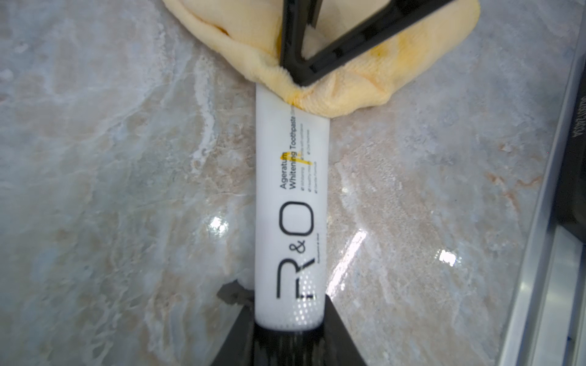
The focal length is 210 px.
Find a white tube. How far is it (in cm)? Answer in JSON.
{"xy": [291, 132], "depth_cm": 9.7}
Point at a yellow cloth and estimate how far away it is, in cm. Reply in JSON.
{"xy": [236, 27], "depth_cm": 11.0}
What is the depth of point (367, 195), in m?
0.12
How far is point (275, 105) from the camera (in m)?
0.10
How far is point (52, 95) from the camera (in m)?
0.10
